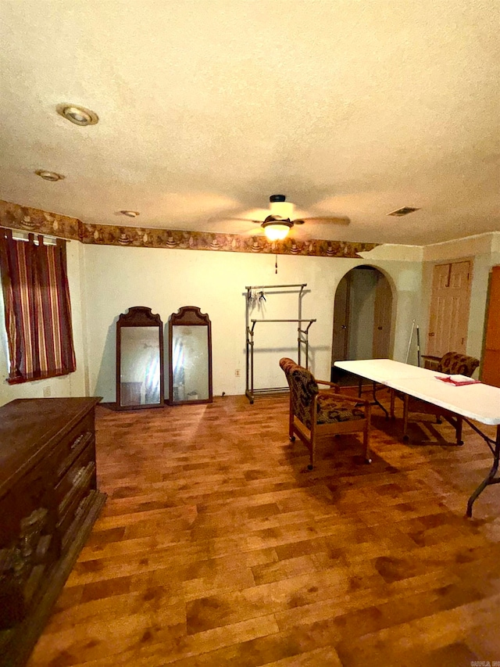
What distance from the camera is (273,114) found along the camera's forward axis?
1511mm

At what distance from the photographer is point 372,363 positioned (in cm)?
344

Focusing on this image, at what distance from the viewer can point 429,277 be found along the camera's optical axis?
4969 millimetres

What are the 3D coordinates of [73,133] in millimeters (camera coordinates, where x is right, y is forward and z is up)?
(-1020, 1702, 1158)

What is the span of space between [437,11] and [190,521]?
2.74 m

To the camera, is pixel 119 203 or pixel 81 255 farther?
pixel 81 255

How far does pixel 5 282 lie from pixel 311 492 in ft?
11.3

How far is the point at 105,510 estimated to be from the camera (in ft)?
6.81

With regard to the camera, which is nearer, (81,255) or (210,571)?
(210,571)

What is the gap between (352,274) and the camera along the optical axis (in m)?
6.11

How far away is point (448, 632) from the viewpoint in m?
1.31

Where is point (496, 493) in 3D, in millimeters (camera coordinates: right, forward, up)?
(1925, 2297, -1245)

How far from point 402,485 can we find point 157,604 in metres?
1.92

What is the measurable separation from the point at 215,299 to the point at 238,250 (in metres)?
0.79

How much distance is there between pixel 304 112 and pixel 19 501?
86.1 inches

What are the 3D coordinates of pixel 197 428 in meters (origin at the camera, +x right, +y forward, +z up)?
(-0.61, 3.42, -1.10)

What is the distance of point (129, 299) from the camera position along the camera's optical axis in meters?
4.06

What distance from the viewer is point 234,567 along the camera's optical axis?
1.64m

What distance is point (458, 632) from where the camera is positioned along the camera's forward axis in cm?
131

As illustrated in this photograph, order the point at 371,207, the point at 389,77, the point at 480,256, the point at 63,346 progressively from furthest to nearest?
the point at 480,256 → the point at 63,346 → the point at 371,207 → the point at 389,77

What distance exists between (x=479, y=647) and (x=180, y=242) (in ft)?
14.2

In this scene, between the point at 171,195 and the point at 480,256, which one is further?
the point at 480,256

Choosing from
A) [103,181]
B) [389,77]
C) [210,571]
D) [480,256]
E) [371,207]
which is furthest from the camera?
[480,256]
